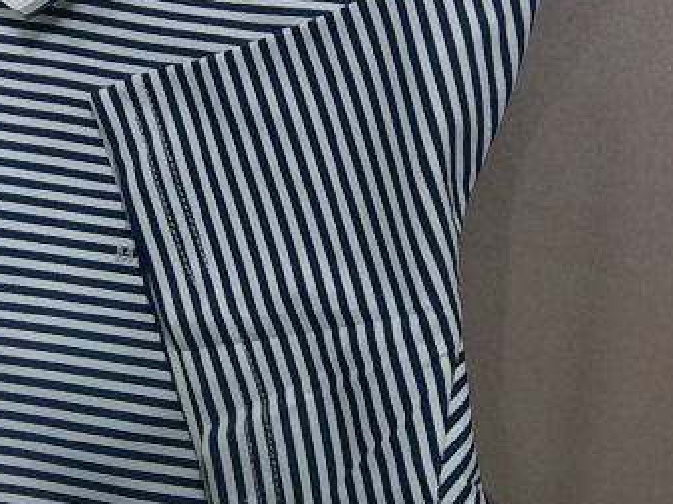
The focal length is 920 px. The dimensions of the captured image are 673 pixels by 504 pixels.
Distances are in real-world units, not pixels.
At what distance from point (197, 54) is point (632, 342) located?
18.0cm

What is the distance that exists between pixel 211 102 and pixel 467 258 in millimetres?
105

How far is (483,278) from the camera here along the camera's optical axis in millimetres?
308

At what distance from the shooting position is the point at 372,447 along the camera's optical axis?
0.296m

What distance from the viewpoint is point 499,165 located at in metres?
0.314

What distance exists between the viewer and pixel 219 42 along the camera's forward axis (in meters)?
0.329

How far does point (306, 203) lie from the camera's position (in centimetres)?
31.6

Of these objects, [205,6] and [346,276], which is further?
[205,6]

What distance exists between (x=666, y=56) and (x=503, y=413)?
133mm

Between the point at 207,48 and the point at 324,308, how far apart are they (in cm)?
10.2

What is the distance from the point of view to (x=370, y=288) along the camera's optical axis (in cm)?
30.6

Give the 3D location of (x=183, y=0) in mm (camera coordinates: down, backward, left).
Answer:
(-90, -333, 54)

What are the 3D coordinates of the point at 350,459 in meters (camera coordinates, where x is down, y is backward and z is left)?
(0.068, -0.298, -0.005)

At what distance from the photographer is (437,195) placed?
29.9 centimetres

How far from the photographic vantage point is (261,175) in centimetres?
32.0

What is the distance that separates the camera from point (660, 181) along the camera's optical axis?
30.6 centimetres

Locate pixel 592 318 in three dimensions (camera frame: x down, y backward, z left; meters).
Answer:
(0.022, -0.302, -0.085)

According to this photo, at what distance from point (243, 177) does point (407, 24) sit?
0.252 feet

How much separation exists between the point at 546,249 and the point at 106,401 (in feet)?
0.520

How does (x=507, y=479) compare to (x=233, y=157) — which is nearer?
(x=507, y=479)
